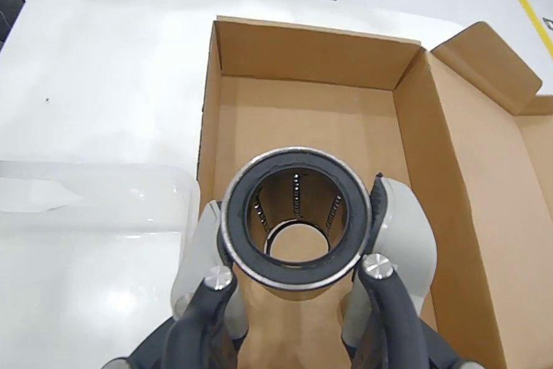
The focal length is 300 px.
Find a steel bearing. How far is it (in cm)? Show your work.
Position in the image: (297, 161)
Opposite edges: (221, 220), (372, 220)
Apparent span = 372 - 221 = 151 px
True span ≈ 5.2 cm
Depth = focal length * true span / apparent span = 300 * 5.2 / 151 = 10.3 cm
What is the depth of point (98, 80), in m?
0.30
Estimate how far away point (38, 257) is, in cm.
23.4
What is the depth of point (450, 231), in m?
0.26
